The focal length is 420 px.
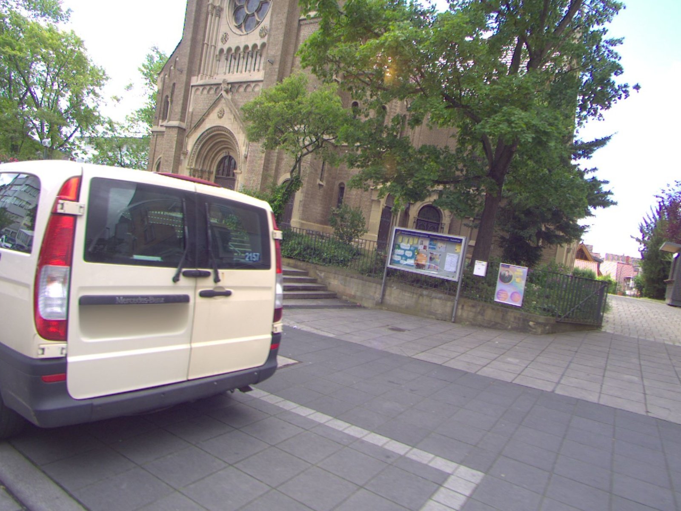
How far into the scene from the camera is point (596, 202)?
62.7 feet

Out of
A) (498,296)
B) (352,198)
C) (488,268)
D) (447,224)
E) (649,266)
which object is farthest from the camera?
(649,266)

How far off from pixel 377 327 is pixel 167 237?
20.0 feet

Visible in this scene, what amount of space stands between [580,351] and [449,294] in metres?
3.37

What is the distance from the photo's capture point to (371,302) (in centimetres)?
1155

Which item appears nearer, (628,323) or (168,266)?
(168,266)

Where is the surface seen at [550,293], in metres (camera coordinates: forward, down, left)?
(10.41, 0.93, -5.38)

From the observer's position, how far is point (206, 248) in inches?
120

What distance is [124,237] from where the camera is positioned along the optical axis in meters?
2.69

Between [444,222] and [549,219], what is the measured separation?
8.11 meters

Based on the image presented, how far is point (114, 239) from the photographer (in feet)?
8.88

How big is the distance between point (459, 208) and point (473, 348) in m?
3.74

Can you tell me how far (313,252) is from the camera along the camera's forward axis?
13360mm

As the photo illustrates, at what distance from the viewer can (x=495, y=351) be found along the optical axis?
7244 mm

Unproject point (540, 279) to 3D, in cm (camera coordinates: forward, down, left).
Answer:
(1171, 66, -574)

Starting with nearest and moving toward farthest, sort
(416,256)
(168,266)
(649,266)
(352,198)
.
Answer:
(168,266), (416,256), (352,198), (649,266)

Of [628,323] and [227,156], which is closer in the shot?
[628,323]

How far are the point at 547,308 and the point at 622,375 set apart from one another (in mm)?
3256

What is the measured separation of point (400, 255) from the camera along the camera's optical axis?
11.1 metres

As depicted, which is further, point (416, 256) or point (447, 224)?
point (447, 224)

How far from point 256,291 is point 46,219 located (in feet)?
4.71

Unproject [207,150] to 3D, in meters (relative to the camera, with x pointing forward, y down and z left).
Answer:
(23.44, -5.43, 7.19)

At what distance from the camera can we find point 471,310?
9.92 m
